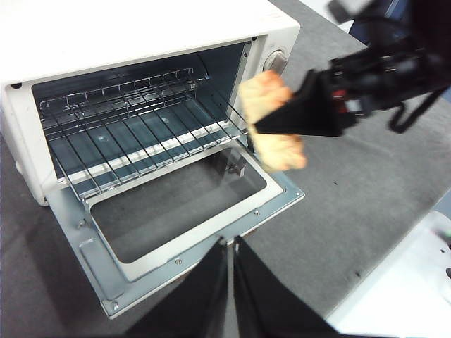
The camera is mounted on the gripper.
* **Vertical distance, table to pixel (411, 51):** 11 in
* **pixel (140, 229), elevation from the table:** 0 in
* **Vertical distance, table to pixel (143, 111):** 2 in
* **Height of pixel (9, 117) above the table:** 6 in
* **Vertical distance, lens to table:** 15 in
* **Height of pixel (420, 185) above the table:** 0 in
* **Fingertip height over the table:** 11 in
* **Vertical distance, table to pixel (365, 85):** 10 in
